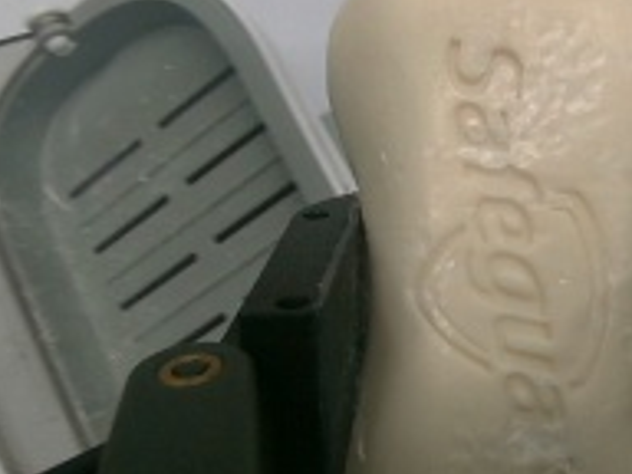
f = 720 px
**Question:** Along the camera's viewing axis, how much farther is the open grey soap dish at pixel (100, 205) than point (597, 350)?
**Answer:** around 10.6 cm

**Question:** Along the camera's viewing axis, how much farther is point (209, 77) than the cream soap bar at pixel (518, 284)?
**Answer:** around 9.0 cm

**Question:** Along the camera's viewing axis, how much farther is point (225, 136) than point (561, 472)?
**Answer:** around 9.0 cm

**Question:** Need depth of point (590, 116) from the camera.
**Answer:** around 8.7 cm

**Question:** Roughly how far is the open grey soap dish at pixel (100, 205) from the cream soap bar at pixel (518, 284) in the actual scene?
**Answer:** around 13.0 cm

**Question:** camera to point (396, 245) distance pls
**Answer:** around 9.4 cm

